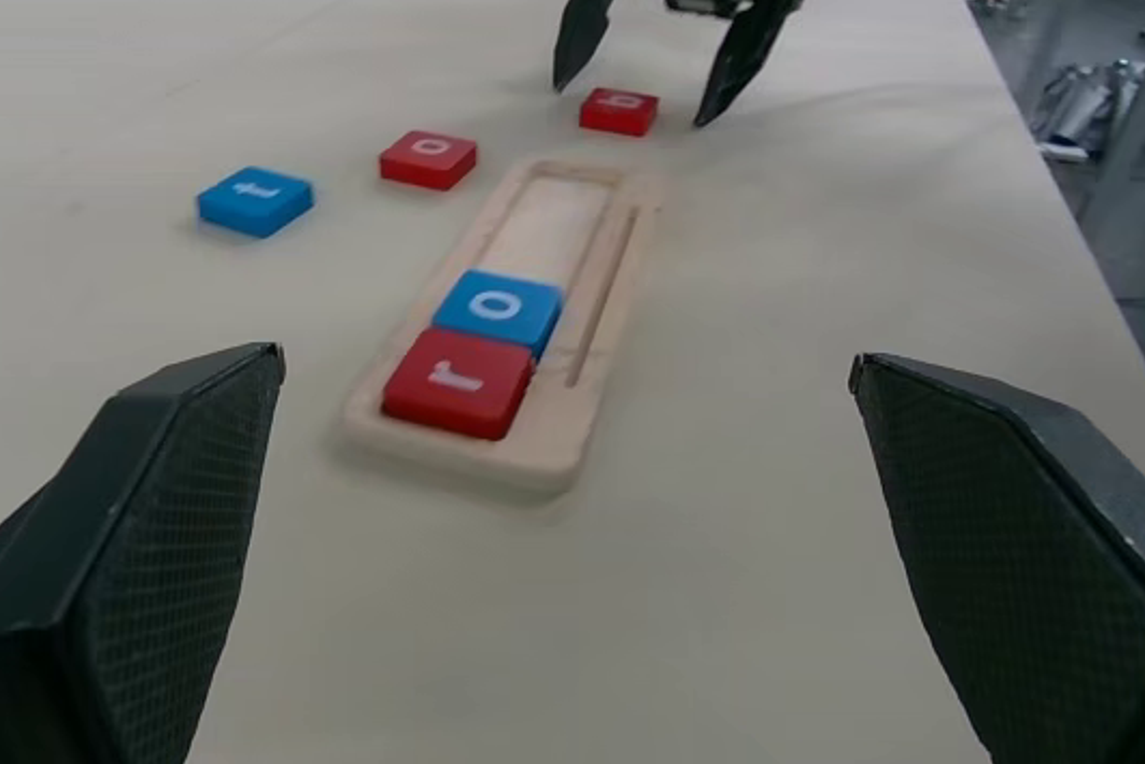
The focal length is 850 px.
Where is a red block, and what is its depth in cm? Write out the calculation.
Pixel: (459, 384)
Endpoints: (397, 369), (521, 397)
Size in pixels = sqrt((521 - 397)**2 + (397 - 369)**2) = 127 px
True size ~ 3.4 cm
Distance from the camera = focal length * true size / size in pixels = 850 * 3.4 / 127 = 22.8 cm
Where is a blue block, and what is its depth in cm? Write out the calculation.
Pixel: (259, 201)
Endpoints: (210, 189), (301, 214)
Size in pixels = sqrt((301 - 210)**2 + (214 - 189)**2) = 94 px
True size ~ 3.5 cm
Distance from the camera = focal length * true size / size in pixels = 850 * 3.5 / 94 = 31.6 cm
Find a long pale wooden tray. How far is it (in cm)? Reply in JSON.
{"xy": [569, 224], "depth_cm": 32.2}
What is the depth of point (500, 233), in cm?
31.7
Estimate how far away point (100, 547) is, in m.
0.060
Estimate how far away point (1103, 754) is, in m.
0.063
